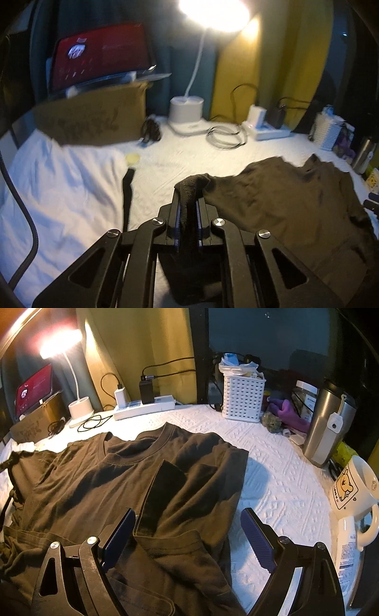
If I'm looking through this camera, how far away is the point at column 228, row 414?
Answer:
0.330 m from the camera.
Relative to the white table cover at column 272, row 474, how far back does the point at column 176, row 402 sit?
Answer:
My estimate is 0.206 m.
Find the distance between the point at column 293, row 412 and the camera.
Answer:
About 0.256 m from the camera.
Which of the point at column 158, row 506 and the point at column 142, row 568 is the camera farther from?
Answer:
The point at column 158, row 506, it's more distant.
